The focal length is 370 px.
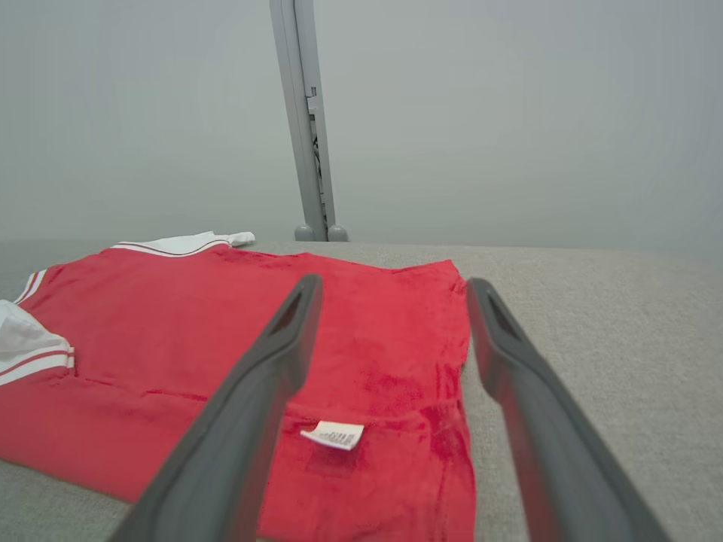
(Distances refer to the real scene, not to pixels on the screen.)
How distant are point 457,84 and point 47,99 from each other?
30.44 inches

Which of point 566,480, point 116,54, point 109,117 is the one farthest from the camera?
point 109,117

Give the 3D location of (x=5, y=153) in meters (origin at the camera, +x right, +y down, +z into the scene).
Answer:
(-0.762, -0.253, 0.818)

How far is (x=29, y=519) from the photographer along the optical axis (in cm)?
19.3

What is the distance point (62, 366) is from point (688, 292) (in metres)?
0.518

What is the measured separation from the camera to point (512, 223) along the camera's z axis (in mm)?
678

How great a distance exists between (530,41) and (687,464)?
1.876ft

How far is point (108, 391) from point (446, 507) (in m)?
0.221

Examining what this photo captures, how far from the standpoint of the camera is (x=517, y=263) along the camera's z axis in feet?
1.240

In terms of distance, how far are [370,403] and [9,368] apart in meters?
0.248

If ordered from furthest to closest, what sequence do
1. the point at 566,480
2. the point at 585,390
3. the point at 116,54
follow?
1. the point at 116,54
2. the point at 585,390
3. the point at 566,480

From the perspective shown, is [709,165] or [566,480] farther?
[709,165]

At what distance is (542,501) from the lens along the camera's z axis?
0.057m

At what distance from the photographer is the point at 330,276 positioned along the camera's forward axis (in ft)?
1.153

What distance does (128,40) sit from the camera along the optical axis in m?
0.641

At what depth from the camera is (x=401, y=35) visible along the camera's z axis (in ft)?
1.820

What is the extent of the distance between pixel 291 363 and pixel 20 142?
103.5 cm

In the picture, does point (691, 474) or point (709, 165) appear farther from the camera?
point (709, 165)

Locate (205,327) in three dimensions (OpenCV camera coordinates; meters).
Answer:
(-0.123, 0.045, 0.302)

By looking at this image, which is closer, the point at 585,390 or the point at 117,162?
the point at 585,390

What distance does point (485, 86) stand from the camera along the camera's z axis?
22.25 inches

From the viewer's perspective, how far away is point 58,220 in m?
0.892

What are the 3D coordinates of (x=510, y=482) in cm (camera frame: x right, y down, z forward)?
(7.8, 11.1, 18.5)
